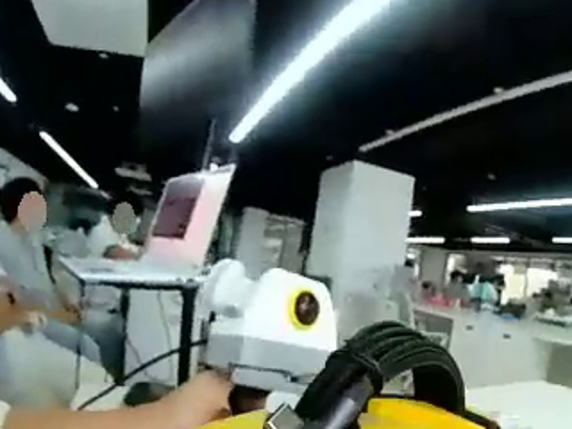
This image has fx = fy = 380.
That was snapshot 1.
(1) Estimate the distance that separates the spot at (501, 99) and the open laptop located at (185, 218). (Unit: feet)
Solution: 10.0
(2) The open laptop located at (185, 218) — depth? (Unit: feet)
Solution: 2.9
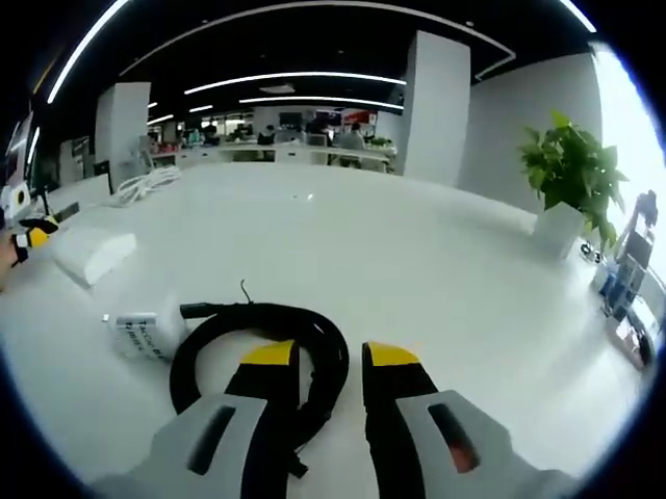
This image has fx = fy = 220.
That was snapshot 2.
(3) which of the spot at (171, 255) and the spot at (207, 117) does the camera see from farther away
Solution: spot at (207, 117)
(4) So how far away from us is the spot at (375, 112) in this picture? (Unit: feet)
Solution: 14.2
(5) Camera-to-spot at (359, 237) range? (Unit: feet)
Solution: 1.0
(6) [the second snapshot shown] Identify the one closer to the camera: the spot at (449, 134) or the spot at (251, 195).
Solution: spot at (251, 195)
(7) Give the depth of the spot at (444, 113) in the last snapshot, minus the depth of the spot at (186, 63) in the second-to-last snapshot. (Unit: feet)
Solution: 3.6
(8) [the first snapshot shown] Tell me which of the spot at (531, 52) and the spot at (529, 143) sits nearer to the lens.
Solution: spot at (531, 52)
